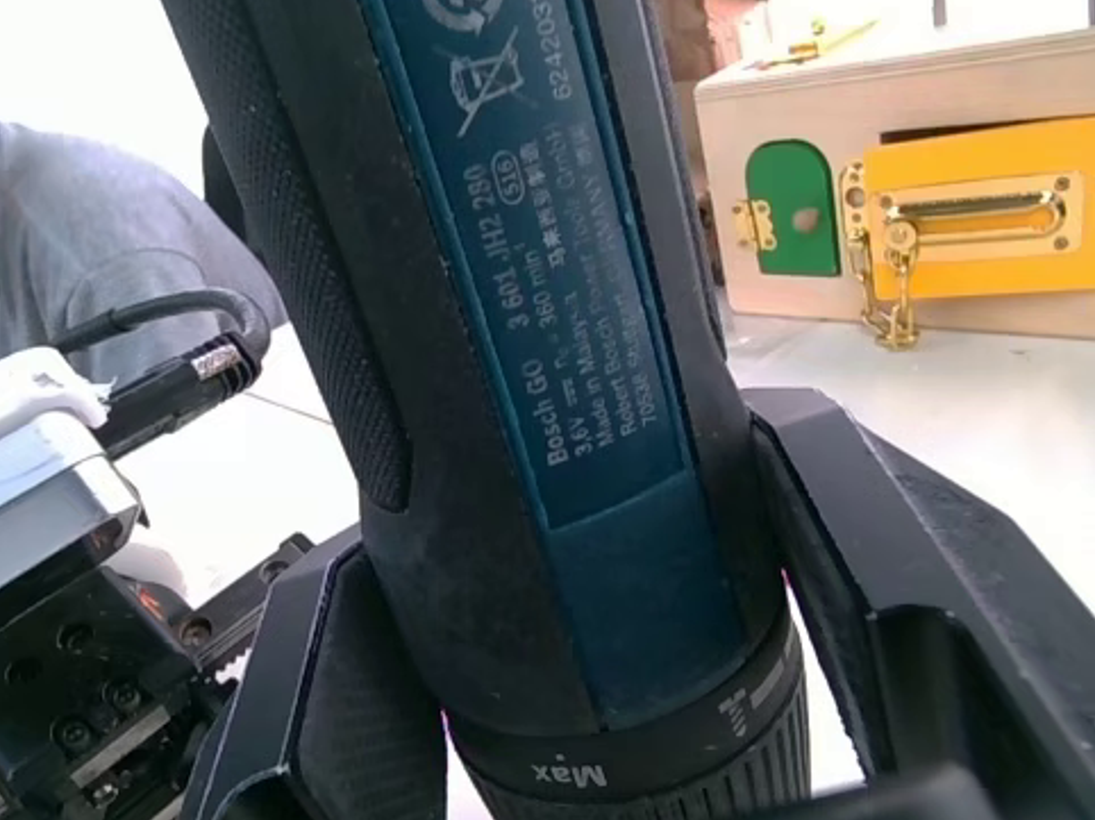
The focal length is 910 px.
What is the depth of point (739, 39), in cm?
61.3
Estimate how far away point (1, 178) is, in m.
0.827
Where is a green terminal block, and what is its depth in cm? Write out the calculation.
Pixel: (789, 176)
Edges: (784, 142), (800, 275)
Apparent size = sqrt((800 - 784)^2 + (275 - 142)^2) = 134 px
Real size ≈ 6.5 cm
Distance = focal length * real size / apparent size = 910 * 6.5 / 134 = 44.1 cm
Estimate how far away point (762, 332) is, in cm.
46.4
